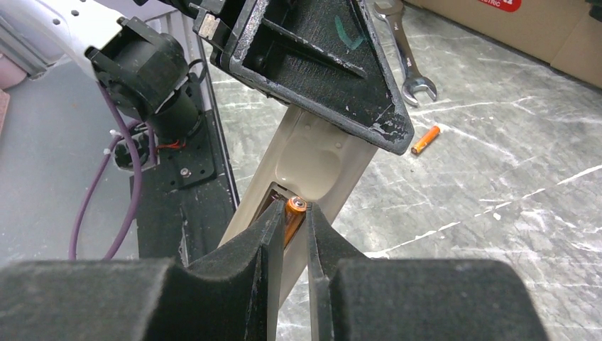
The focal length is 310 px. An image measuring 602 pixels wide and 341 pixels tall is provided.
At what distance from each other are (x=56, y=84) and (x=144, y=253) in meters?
0.397

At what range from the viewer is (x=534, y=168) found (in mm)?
335

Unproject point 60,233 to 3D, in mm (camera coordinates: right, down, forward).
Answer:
(-310, 81, 384)

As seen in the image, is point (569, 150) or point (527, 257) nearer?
point (527, 257)

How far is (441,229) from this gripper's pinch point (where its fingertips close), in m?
0.228

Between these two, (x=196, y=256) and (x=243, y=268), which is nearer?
(x=243, y=268)

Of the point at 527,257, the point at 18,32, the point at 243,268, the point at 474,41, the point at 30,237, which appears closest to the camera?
the point at 243,268

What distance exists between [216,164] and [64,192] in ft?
0.706

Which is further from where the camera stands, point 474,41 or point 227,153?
point 474,41

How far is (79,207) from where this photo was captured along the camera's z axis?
15.65 inches

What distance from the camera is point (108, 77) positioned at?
0.306 metres

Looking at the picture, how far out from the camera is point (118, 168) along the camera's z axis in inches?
16.47

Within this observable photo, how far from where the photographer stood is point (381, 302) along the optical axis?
0.030 meters

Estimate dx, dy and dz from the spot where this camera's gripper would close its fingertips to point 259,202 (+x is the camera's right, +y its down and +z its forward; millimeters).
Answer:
(-19, -2, 11)

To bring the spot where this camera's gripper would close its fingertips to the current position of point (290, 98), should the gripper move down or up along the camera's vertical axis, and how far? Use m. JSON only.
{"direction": "up", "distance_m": 0.049}

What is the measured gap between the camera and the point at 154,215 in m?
0.373

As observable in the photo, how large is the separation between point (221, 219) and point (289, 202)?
0.777 ft

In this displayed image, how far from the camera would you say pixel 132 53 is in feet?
1.017

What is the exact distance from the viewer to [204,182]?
388mm

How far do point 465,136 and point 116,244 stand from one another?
42.9 centimetres

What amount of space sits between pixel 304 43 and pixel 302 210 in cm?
7.3

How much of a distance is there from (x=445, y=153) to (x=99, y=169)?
1.478 feet

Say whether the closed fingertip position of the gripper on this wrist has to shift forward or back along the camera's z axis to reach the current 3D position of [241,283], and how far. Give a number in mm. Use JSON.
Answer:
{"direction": "back", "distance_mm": 93}

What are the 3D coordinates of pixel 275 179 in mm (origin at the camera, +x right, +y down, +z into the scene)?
(-15, 5, 154)

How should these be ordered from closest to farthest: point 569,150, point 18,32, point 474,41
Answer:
point 569,150 → point 474,41 → point 18,32

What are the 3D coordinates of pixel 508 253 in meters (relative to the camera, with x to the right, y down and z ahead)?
(0.197, 0.083, 0.298)

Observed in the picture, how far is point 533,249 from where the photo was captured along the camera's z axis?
0.971 ft
